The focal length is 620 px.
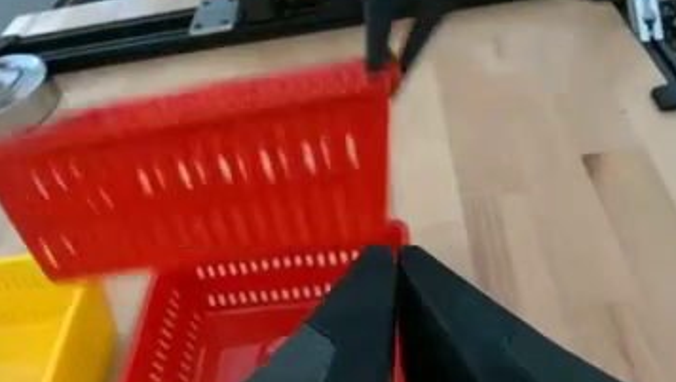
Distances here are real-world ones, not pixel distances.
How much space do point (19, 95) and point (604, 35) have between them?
0.573 m

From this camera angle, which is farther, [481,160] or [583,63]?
[583,63]

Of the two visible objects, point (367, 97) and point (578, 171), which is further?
point (578, 171)

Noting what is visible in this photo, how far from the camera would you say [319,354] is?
67mm

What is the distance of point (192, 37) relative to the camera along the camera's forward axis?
2.187ft

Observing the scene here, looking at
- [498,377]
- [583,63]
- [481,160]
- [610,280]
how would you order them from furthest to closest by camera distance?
[583,63] > [481,160] > [610,280] > [498,377]

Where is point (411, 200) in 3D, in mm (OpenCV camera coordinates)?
(54, 7, 455)

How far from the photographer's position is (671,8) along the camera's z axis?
647 millimetres

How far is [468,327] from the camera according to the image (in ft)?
0.237

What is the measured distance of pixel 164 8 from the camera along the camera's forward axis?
76.2 centimetres

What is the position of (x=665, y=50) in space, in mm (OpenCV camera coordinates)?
(288, -124, 536)

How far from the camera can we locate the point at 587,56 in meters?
0.547

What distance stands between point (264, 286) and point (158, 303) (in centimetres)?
6.6

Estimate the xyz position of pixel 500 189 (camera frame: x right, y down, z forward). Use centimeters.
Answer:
(11.8, -0.2, 44.8)

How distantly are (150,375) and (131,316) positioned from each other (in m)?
0.099

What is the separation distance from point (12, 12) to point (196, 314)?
299.4cm

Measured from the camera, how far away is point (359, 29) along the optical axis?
649mm

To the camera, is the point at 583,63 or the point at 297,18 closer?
the point at 583,63

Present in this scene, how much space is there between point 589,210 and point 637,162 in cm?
6.0

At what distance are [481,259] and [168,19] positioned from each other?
0.481m

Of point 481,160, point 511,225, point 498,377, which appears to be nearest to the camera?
point 498,377

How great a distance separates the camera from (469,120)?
510mm

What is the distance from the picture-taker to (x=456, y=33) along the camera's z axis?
613 millimetres
